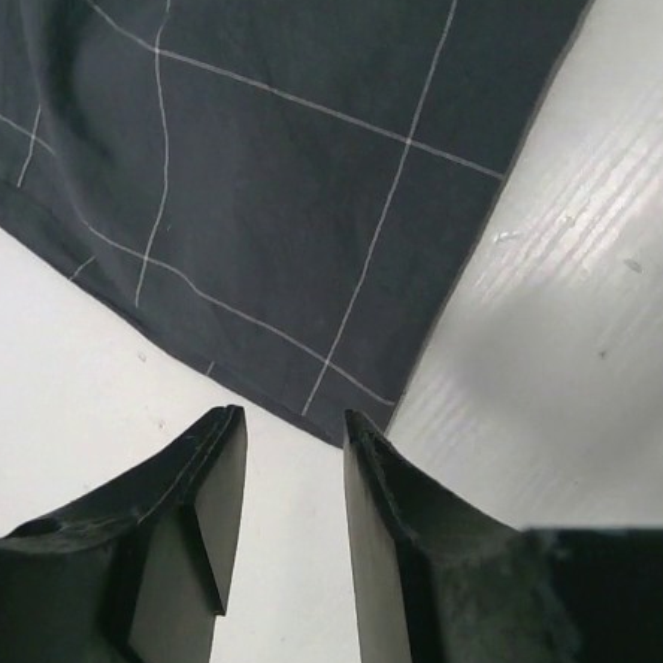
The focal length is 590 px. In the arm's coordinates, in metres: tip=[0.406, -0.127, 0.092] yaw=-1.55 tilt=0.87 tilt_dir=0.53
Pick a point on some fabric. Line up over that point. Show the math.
Fabric: pixel (265, 172)
Spot straight below the gripper: (404, 369)
Error right in the image ≈ -0.058 m
Error up in the image ≈ 0.073 m
Image right, in the arm's axes = (cos(yaw), sin(yaw)) = (cos(-1.55), sin(-1.55)) = (0.021, -1.000)
Image up, in the arm's axes = (-sin(yaw), cos(yaw)) = (1.000, 0.021)
Move = error right × image right + error up × image up = -0.058 × (0.021, -1.000) + 0.073 × (1.000, 0.021) = (0.072, 0.060) m
Target = tip + move = (0.406, -0.127) + (0.072, 0.060) = (0.478, -0.067) m
Distance to move = √(0.072² + 0.060²) = 0.094 m
Lined up before moving (within 0.02 m)? 0.094 ≥ 0.02, so no
